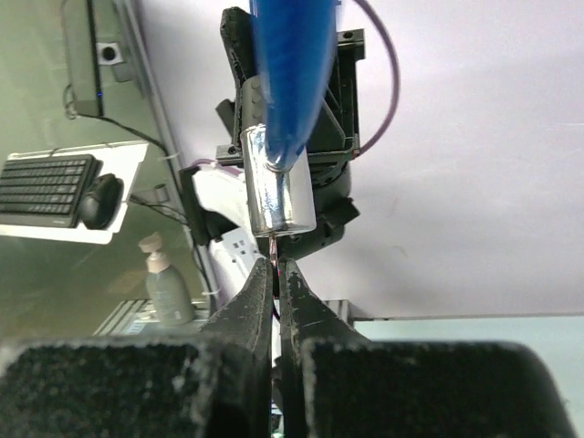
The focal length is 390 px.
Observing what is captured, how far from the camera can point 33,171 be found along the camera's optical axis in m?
0.79

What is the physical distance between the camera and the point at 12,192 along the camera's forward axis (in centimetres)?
79.2

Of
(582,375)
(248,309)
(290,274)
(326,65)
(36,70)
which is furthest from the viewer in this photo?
(36,70)

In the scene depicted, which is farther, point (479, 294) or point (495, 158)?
point (479, 294)

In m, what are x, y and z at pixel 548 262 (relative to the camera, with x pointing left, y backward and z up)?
(-0.478, -0.743, -0.081)

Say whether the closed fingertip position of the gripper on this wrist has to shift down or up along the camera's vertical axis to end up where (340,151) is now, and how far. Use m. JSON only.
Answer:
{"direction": "up", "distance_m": 0.052}

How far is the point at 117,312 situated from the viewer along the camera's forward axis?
96.8 centimetres

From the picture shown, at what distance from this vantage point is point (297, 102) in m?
0.07

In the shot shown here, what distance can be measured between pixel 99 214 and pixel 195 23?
363 millimetres

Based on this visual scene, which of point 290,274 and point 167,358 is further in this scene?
point 290,274

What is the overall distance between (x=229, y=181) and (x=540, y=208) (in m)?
0.57

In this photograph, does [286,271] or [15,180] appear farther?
[15,180]

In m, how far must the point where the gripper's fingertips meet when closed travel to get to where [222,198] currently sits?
0.33

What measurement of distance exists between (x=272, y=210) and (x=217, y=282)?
768mm

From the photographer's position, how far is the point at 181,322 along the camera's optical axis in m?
0.87

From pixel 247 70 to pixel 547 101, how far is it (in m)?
0.65

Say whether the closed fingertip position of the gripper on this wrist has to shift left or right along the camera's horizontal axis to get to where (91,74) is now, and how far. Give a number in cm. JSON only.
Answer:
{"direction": "left", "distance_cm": 28.6}

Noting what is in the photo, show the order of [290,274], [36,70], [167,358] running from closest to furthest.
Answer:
[167,358], [290,274], [36,70]

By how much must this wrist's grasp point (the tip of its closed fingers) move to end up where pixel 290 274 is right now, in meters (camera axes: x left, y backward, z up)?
(-0.005, 0.030, 0.001)

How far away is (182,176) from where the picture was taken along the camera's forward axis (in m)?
0.52

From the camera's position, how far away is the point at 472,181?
2.308ft

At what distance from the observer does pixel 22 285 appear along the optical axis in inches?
55.04

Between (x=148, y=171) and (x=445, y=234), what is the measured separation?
23.51 inches

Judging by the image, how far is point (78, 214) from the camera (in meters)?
0.68

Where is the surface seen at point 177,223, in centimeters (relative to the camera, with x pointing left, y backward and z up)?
(25.3, -85.9, -0.9)

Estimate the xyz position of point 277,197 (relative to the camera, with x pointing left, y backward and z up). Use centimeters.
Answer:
(0.5, -13.6, 0.7)

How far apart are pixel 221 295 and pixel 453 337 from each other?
1.592ft
